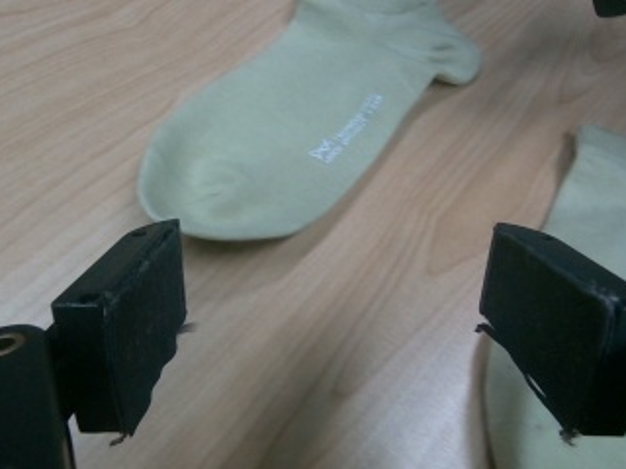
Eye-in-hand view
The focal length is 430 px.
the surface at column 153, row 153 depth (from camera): 15.5 cm.
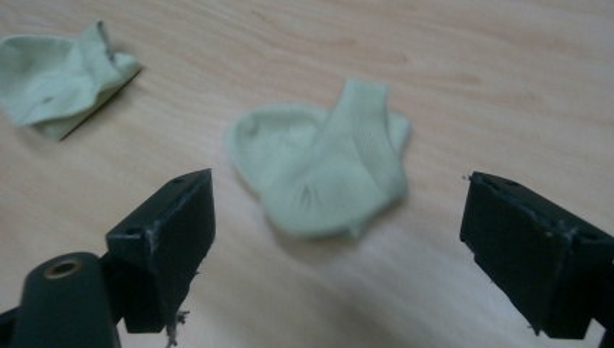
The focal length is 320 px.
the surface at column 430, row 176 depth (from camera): 17.2 cm.
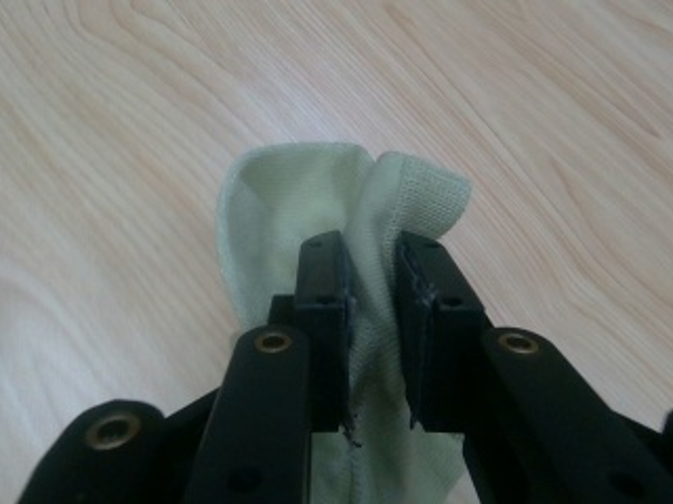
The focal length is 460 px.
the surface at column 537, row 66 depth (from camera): 24.1 cm.
